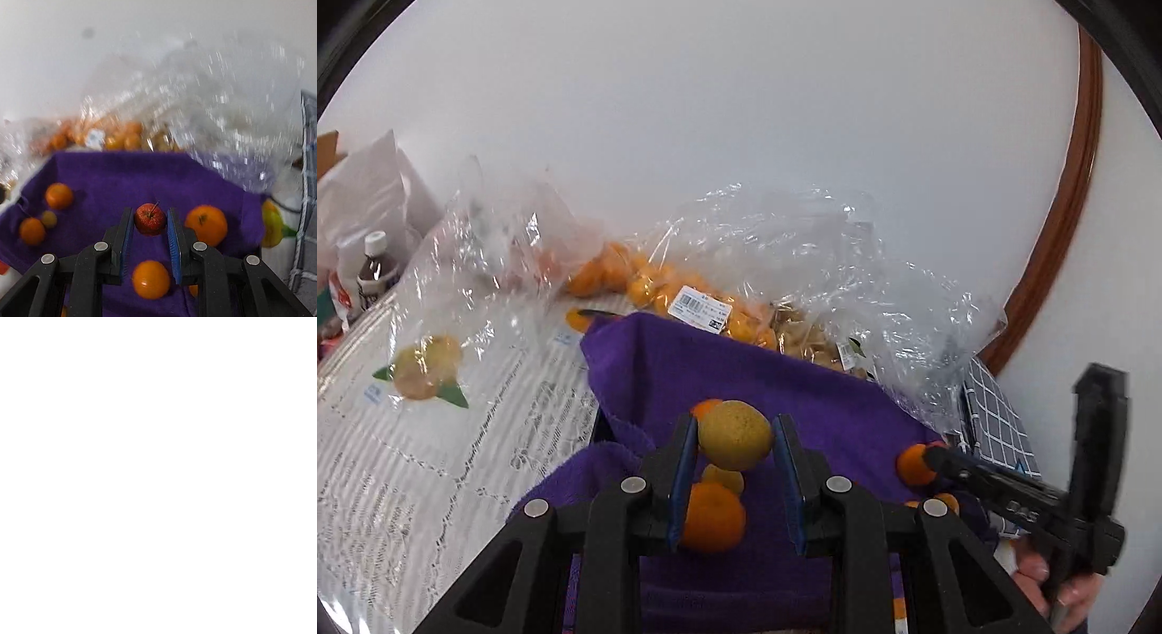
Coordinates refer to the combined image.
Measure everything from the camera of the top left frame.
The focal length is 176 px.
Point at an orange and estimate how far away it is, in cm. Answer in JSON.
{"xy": [206, 225], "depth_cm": 14.3}
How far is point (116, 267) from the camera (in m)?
0.068
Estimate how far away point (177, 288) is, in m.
0.129
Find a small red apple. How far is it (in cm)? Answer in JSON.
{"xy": [150, 219], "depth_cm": 11.4}
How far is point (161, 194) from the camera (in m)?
0.224
